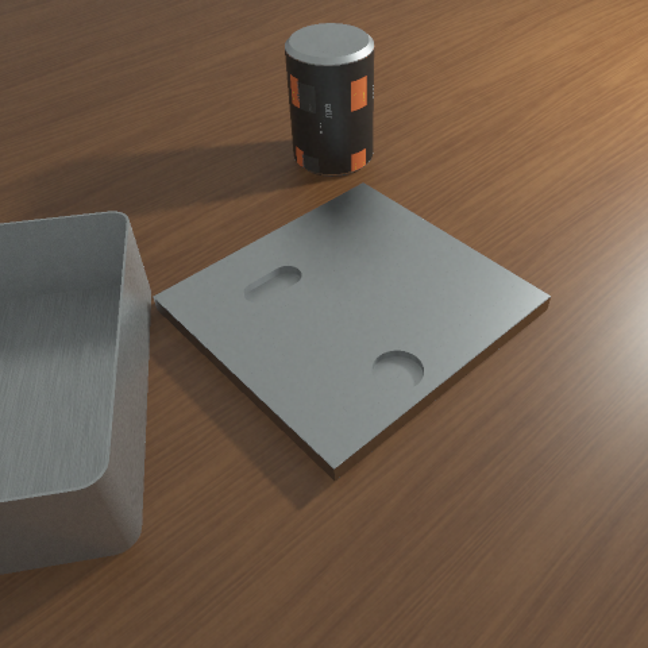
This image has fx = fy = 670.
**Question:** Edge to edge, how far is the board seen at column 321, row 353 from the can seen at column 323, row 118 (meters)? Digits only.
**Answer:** 0.03

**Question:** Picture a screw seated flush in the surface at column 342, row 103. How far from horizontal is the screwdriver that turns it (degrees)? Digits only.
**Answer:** 0

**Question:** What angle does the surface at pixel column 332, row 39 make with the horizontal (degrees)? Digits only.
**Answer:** 0

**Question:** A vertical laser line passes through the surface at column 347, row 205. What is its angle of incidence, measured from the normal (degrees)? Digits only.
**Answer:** 0

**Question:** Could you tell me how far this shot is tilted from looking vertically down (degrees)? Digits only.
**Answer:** 44

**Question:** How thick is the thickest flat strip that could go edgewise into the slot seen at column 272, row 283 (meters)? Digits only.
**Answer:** 0.02

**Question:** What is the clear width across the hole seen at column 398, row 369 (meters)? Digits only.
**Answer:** 0.03

